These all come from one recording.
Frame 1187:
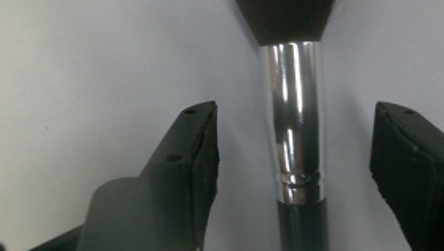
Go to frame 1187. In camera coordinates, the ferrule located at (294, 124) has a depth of 10.5 cm.
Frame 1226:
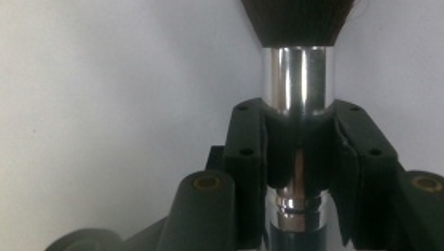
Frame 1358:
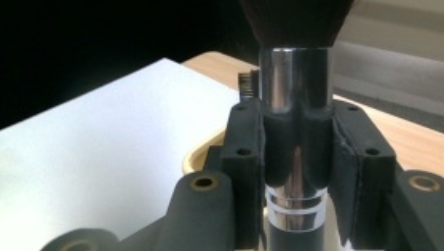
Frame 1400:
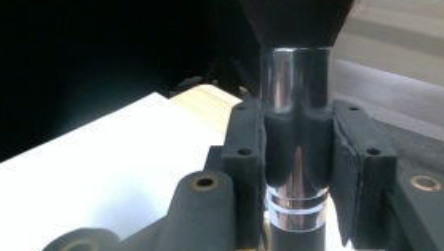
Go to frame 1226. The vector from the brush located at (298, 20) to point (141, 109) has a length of 6.7 cm.
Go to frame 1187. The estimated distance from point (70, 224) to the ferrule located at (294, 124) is 9.4 cm.
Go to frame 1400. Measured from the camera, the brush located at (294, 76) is 7.0 cm away.
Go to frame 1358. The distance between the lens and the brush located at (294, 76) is 7.3 cm.
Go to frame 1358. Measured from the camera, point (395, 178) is 6.5 cm away.
